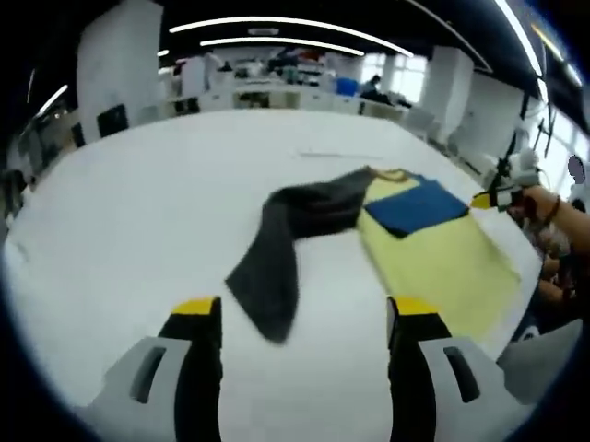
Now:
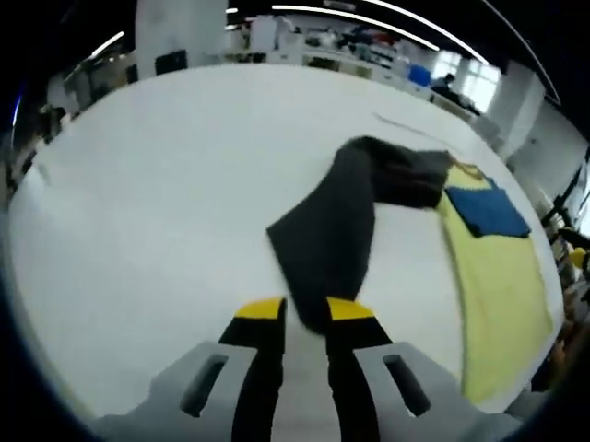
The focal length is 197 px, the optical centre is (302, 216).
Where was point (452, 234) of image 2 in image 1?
[372, 247]
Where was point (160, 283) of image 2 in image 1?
hidden
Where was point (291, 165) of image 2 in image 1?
[231, 225]
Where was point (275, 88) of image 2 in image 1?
[208, 145]
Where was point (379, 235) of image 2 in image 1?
[306, 265]
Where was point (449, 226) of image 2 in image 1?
[369, 240]
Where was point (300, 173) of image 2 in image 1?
[238, 231]
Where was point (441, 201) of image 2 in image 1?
[359, 220]
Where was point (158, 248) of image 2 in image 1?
[151, 311]
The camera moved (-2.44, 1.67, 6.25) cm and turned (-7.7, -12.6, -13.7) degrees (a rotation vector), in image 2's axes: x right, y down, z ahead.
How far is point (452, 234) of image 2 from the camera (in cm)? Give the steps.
Same point in image 1: (372, 247)
Lens distortion: too large to triangulate
Depth: about 17.5 cm
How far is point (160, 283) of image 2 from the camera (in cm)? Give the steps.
Same point in image 1: hidden, so can't triangulate
Depth: about 11.1 cm
